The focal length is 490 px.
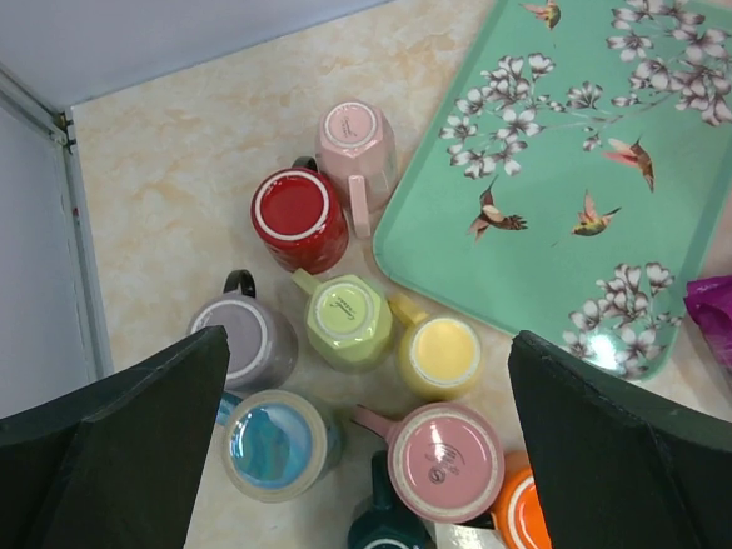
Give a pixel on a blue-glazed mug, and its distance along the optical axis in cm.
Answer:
[275, 443], 37.2 cm

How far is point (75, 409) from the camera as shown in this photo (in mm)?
85

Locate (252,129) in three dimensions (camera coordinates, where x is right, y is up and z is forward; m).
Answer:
(-0.135, 0.171, 0.578)

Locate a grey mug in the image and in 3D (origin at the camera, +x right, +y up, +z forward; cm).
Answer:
(245,340), at (-10.4, -5.8, 42.2)

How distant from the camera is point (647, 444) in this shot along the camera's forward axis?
0.07 meters

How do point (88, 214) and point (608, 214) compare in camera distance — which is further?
point (88, 214)

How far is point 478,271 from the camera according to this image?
0.51m

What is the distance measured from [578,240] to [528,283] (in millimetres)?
70

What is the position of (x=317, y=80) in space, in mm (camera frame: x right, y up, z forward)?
(-59, 233, 589)

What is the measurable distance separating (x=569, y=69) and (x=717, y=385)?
0.37 metres

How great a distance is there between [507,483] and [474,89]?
1.378ft

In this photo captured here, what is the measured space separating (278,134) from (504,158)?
0.26 m

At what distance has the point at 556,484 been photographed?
111mm

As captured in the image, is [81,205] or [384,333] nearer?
[384,333]

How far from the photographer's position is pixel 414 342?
1.294 ft

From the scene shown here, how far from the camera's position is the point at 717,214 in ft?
1.65

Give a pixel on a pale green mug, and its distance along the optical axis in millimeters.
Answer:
(345, 320), 396 millimeters

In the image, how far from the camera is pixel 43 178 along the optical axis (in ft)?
1.93

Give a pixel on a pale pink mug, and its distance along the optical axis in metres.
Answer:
[355, 149], 0.439 metres

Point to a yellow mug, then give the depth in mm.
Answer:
(441,355), 390 mm

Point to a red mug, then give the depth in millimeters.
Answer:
(299, 218), 451 millimeters

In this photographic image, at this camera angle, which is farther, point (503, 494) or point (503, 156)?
point (503, 156)

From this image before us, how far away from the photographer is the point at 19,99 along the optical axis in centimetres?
56.8
